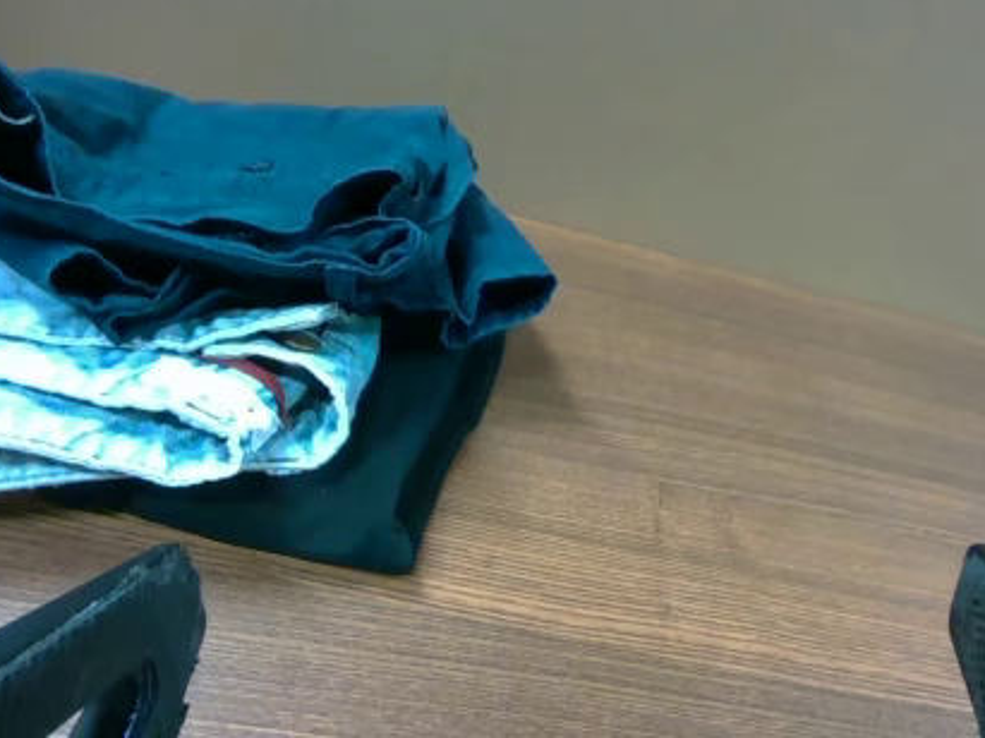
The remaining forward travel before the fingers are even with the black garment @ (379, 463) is 174 mm.
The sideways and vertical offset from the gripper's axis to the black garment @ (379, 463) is 79 mm left and 115 mm down.
